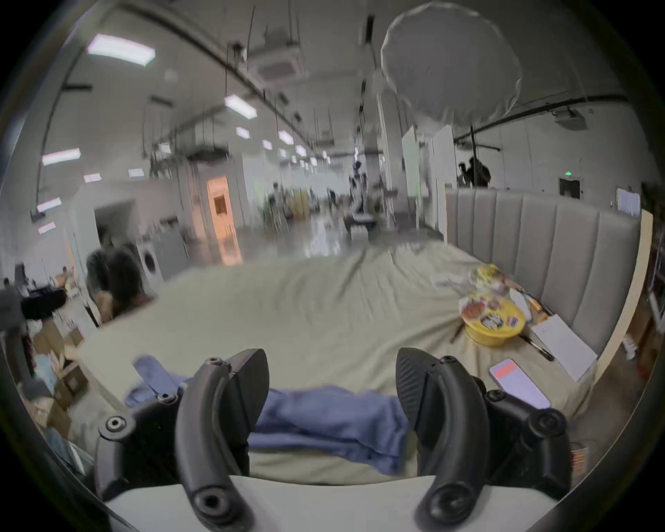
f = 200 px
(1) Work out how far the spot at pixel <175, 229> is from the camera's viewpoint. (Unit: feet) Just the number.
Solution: 7.4
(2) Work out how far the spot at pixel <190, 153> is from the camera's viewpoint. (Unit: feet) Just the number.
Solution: 16.0
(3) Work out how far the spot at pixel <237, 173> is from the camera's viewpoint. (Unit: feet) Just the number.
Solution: 20.9
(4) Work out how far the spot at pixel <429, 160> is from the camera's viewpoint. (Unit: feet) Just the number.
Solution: 10.3
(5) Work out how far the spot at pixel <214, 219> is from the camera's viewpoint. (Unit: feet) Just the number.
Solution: 22.1
